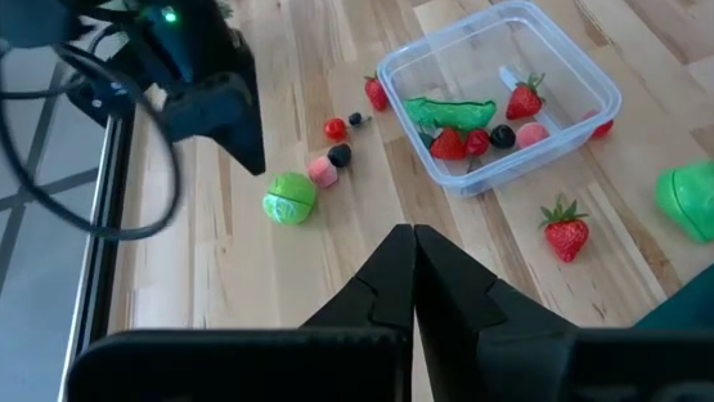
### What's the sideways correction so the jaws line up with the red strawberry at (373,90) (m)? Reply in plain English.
The lateral move that lines the hand up with the red strawberry at (373,90) is 0.020 m to the left.

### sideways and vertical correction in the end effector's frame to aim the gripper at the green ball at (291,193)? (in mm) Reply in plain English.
The sideways and vertical offset from the gripper's axis to the green ball at (291,193) is 99 mm to the left and 101 mm down.

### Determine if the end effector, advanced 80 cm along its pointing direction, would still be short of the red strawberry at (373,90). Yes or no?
No

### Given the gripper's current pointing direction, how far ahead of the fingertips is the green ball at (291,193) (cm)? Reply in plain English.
Only counting the approach direction, the green ball at (291,193) is forward of the fingertip plane by 27.8 cm.

